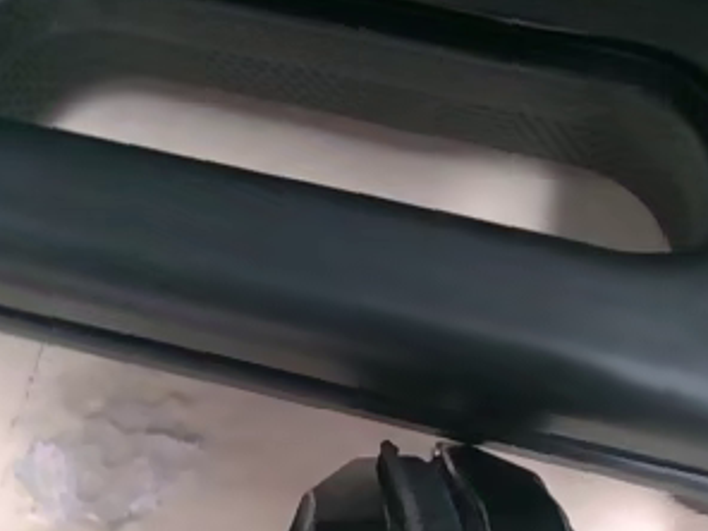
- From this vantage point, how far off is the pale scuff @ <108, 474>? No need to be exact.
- roughly 0.12 m
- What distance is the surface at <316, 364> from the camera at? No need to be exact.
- roughly 0.08 m
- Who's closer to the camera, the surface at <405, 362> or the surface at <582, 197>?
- the surface at <405, 362>
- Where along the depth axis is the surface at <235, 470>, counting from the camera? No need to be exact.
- roughly 0.12 m
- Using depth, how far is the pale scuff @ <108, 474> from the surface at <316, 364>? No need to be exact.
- roughly 0.05 m
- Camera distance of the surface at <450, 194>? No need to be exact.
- roughly 0.12 m
